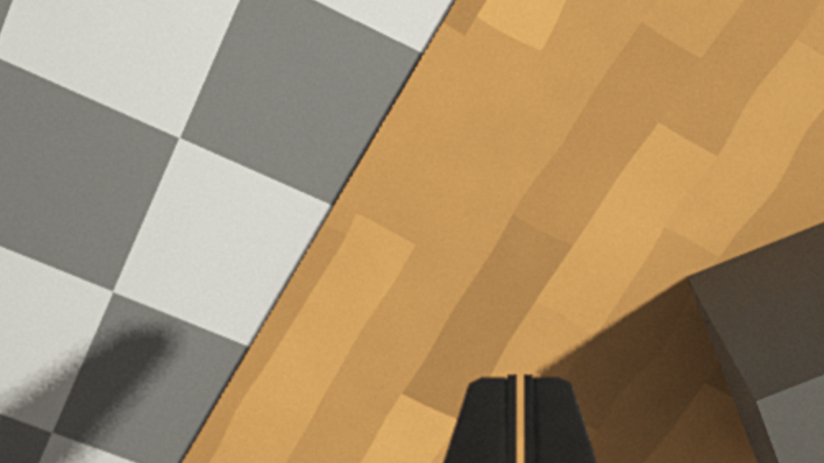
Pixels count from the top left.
What's the horizontal offset of the spot at (174,235) from the tool tip in this view?
(A) left: 3.3 in
(B) right: 3.3 in

A

left or right of the jaws: the spot at (626,224)
(A) left
(B) right

B

Measured only along the gripper's pointing direction, how far away from the fingertips is the spot at (219,380)?
(A) 8.4 in
(B) 3.9 in

B

Could you work out how far sideways the hand must move to line up with the spot at (219,380)?
(A) right: 3.0 in
(B) left: 3.0 in

B

